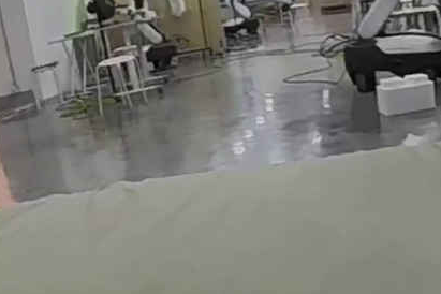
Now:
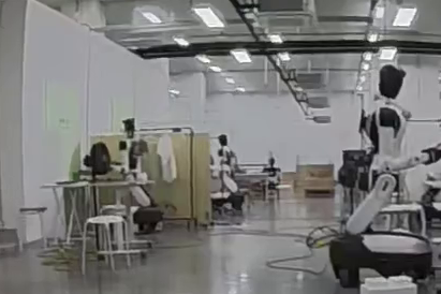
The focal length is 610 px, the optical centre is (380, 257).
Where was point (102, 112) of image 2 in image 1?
out of view
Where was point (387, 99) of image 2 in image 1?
out of view
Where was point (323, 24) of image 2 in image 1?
out of view
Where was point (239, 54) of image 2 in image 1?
out of view
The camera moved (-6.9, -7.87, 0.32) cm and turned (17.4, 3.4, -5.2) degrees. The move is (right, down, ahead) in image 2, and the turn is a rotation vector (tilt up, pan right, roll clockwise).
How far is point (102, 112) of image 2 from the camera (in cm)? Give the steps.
Match in image 1: out of view, so can't triangulate
Depth ~ 684.3 cm
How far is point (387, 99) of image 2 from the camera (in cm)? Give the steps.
Match in image 1: out of view, so can't triangulate
Depth ~ 410.8 cm
